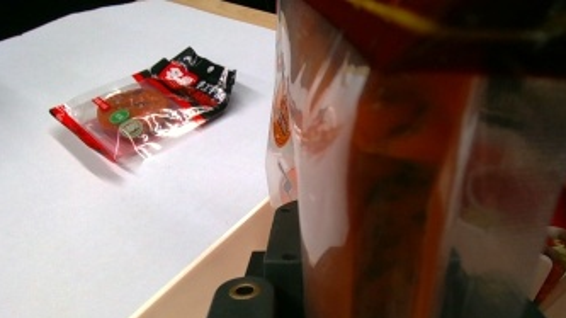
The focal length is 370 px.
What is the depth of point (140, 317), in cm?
15.9
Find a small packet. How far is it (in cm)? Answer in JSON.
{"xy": [147, 107], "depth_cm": 32.8}
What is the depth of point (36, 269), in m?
0.243
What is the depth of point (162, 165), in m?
0.304
